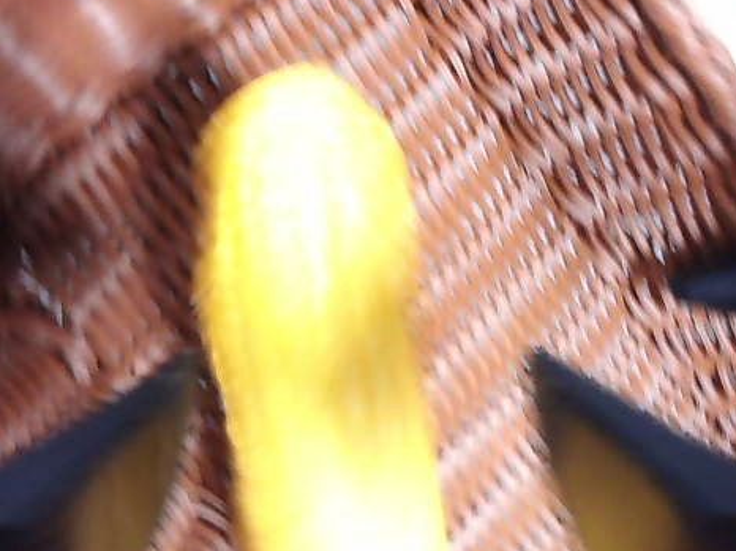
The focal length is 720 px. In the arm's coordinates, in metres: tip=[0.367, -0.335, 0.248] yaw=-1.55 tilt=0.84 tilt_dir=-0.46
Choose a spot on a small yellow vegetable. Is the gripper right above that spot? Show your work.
Small yellow vegetable: pixel (313, 324)
Where the gripper would land: (263, 406)
Gap right in the picture: about 0.008 m
Gap up in the picture: about 0.020 m
Picture right, in the arm's axes = (cos(yaw), sin(yaw)) = (cos(-1.55), sin(-1.55)) = (0.021, -1.000)
Picture up, in the arm's axes = (-sin(yaw), cos(yaw)) = (1.000, 0.021)
Move = gap right * picture right + gap up * picture up = 0.008 * (0.021, -1.000) + 0.020 * (1.000, 0.021) = (0.020, -0.008) m
Target = tip + move = (0.367, -0.335) + (0.020, -0.008) = (0.387, -0.343) m
Distance to move = sqrt(0.020^2 + (-0.008)^2) = 0.022 m
Lined up (within 0.02 m)? 0.022 >= 0.02, so no
